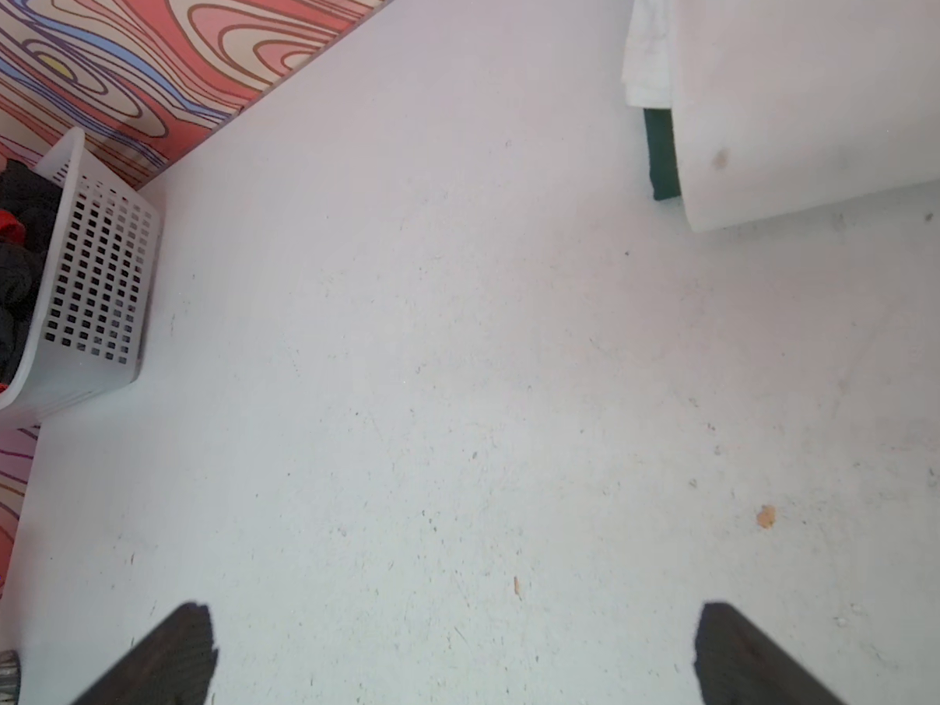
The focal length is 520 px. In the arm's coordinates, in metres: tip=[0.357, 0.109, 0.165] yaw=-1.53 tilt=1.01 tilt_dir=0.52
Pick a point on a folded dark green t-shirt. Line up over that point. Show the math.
Folded dark green t-shirt: at (661, 151)
Spot straight below the gripper: (668, 592)
Gap right in the picture ≈ 0.030 m
Gap up in the picture ≈ 0.175 m
Picture right, in the arm's axes = (cos(yaw), sin(yaw)) = (cos(-1.53), sin(-1.53)) = (0.041, -0.999)
Picture up, in the arm's axes = (-sin(yaw), cos(yaw)) = (0.999, 0.041)
Move = gap right × picture right + gap up × picture up = 0.030 × (0.041, -0.999) + 0.175 × (0.999, 0.041) = (0.176, -0.023) m
Target = tip + move = (0.357, 0.109) + (0.176, -0.023) = (0.533, 0.086) m
Distance to move = √(0.176² + (-0.023)²) = 0.177 m
Lined up before the move (within 0.02 m)? 0.177 ≥ 0.02, so no
